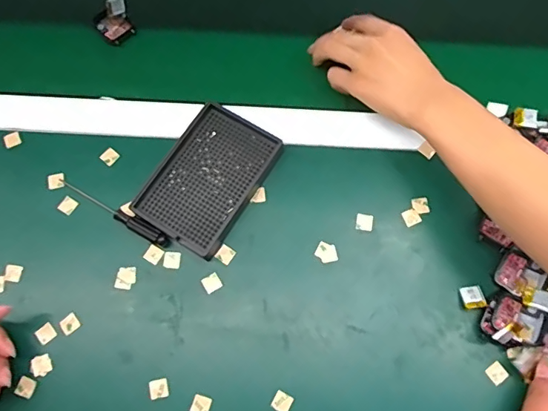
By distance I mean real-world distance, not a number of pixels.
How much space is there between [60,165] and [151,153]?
9.6 cm

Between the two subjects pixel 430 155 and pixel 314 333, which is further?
pixel 430 155

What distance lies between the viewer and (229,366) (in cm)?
41.8

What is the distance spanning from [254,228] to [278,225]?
23 millimetres

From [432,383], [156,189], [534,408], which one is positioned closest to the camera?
[534,408]

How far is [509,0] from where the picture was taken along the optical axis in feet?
2.283

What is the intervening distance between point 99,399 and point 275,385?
0.512 ft

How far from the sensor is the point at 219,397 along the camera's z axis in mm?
410

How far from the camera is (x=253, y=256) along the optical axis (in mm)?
448

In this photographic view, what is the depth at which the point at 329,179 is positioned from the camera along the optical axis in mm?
472

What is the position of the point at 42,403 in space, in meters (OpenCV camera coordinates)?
(-0.205, 0.176, 0.416)

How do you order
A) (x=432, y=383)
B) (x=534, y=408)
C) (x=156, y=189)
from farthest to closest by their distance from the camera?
(x=156, y=189) > (x=432, y=383) > (x=534, y=408)

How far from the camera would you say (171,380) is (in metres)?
0.417

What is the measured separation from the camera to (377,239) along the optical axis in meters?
0.448

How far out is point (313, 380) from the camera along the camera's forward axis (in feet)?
1.348

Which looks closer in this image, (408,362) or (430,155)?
(408,362)

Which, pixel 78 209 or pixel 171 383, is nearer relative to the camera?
pixel 171 383

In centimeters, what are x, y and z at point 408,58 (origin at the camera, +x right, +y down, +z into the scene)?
(12.4, -13.5, 42.4)

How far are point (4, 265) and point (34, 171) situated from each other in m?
0.099

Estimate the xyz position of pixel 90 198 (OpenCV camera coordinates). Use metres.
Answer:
(-0.184, -0.007, 0.470)

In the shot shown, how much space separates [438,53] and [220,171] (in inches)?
11.00

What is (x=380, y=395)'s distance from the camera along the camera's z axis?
40.6cm

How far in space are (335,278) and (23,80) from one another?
0.409 meters
